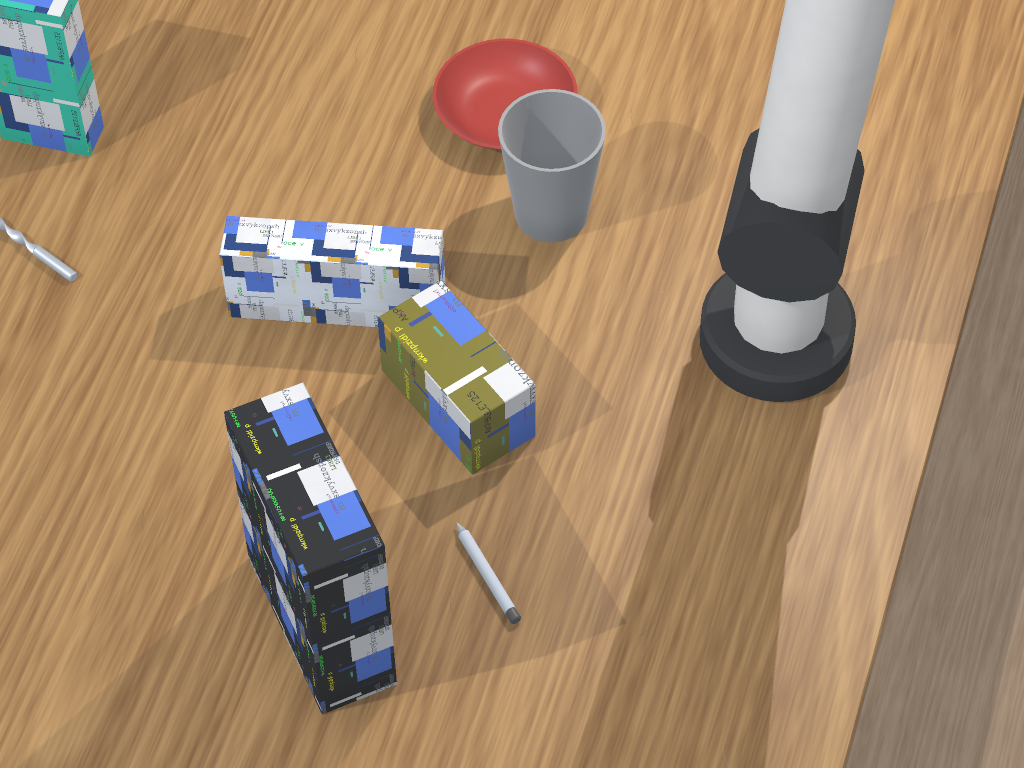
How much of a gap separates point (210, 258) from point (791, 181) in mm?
538

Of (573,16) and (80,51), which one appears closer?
(80,51)

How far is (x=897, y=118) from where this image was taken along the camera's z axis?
2360 mm

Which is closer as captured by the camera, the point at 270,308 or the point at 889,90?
the point at 270,308

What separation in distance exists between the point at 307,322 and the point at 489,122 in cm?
25.8

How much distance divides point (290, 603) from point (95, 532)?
227mm

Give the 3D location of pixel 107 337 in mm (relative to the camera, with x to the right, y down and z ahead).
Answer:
(-332, -38, 2234)

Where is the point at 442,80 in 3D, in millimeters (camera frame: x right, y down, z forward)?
(-60, -263, 2359)

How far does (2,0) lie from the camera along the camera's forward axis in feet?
7.239

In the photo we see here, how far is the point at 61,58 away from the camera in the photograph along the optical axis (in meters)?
2.241

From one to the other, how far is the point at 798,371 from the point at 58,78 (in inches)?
25.96

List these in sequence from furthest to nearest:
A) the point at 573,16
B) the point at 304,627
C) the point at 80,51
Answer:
the point at 573,16, the point at 80,51, the point at 304,627

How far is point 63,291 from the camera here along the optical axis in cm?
226.1

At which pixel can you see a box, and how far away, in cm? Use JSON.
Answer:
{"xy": [325, 269], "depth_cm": 217.8}

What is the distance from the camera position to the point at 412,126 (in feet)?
7.741

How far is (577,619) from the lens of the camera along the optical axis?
207.9 centimetres

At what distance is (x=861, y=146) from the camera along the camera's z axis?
2.343 metres

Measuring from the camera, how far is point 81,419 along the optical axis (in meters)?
2.188
